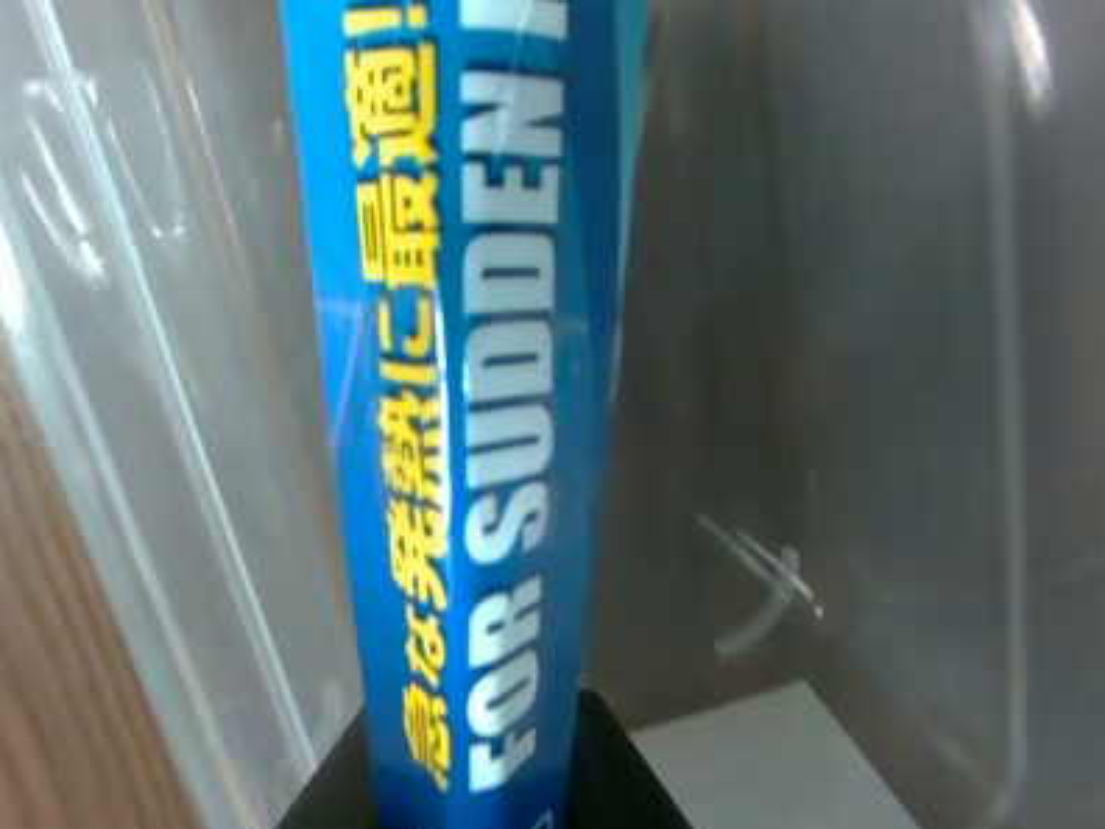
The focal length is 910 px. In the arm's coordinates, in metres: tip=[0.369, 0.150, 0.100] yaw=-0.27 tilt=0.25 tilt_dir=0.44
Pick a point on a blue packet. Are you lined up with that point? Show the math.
Blue packet: pixel (475, 662)
Going straight down, the gripper lands at: (388, 458)
Gap right in the picture ≈ -0.006 m (measured parallel to the ground, though from here the point appears right of the landing spot)
Gap up in the picture ≈ 0.029 m (measured parallel to the ground, though from here the point appears below the landing spot)
Picture right, in the arm's axes = (cos(yaw), sin(yaw)) = (cos(-0.27), sin(-0.27)) = (0.964, -0.267)
Picture up, in the arm's axes = (-sin(yaw), cos(yaw)) = (0.267, 0.964)
Move = gap right × picture right + gap up × picture up = -0.006 × (0.964, -0.267) + 0.029 × (0.267, 0.964) = (0.002, 0.030) m
Goal = tip + move = (0.369, 0.150) + (0.002, 0.030) = (0.371, 0.180) m
Distance to move = √(0.002² + 0.030²) = 0.030 m
Lined up (within 0.02 m)? 0.030 ≥ 0.02, so no
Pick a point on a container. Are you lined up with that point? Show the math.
Container: pixel (922, 542)
Going straight down, the gripper lands at: (388, 458)
Gap right in the picture ≈ 0.133 m
Gap up in the picture ≈ -0.028 m
Picture right, in the arm's axes = (cos(yaw), sin(yaw)) = (cos(-0.27), sin(-0.27)) = (0.964, -0.267)
Picture up, in the arm's axes = (-sin(yaw), cos(yaw)) = (0.267, 0.964)
Move = gap right × picture right + gap up × picture up = 0.133 × (0.964, -0.267) + (-0.028) × (0.267, 0.964) = (0.121, -0.063) m
Goal = tip + move = (0.369, 0.150) + (0.121, -0.063) = (0.490, 0.087) m
Distance to move = √(0.121² + (-0.063)²) = 0.136 m
Lined up (within 0.02 m)? 0.136 ≥ 0.02, so no
